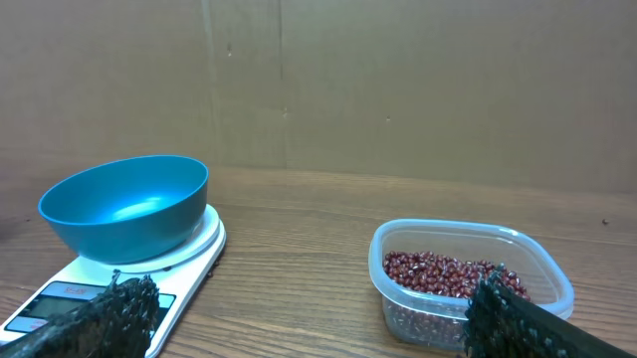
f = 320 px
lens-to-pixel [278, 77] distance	58.4 cm
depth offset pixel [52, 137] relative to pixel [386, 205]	22.1 cm
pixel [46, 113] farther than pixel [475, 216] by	22.7 cm
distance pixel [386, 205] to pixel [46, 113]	76.6 cm
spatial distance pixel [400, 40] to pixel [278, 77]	21.9 cm
